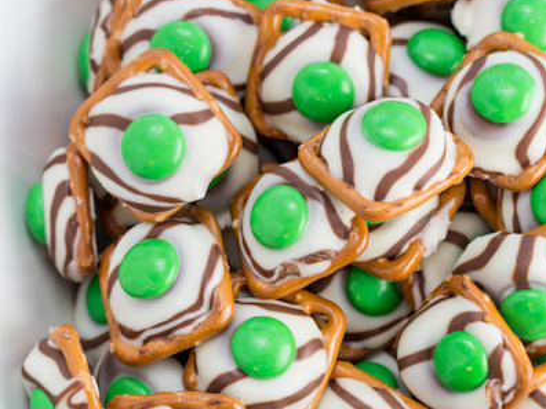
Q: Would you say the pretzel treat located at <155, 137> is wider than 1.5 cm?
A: yes
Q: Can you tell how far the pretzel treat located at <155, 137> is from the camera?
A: 28.8 cm
